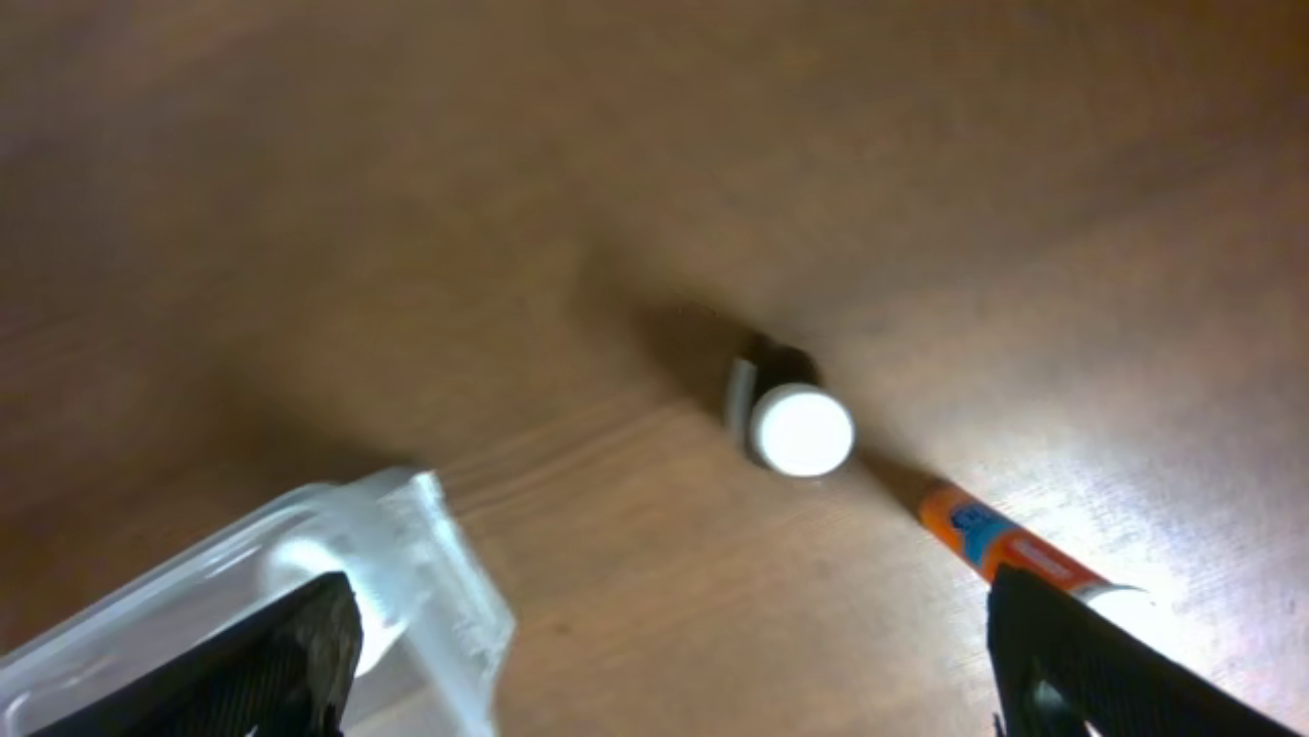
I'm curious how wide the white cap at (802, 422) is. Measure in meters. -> 0.03 meters
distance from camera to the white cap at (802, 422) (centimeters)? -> 23 centimeters
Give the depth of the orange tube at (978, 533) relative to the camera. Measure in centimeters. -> 28 centimeters
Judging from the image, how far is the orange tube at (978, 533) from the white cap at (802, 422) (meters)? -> 0.12 meters
